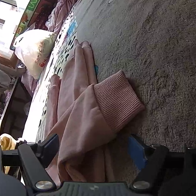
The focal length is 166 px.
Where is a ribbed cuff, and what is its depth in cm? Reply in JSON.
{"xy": [117, 96], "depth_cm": 16.3}
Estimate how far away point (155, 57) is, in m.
0.149
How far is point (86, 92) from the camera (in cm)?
19.2
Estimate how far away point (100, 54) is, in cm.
28.0
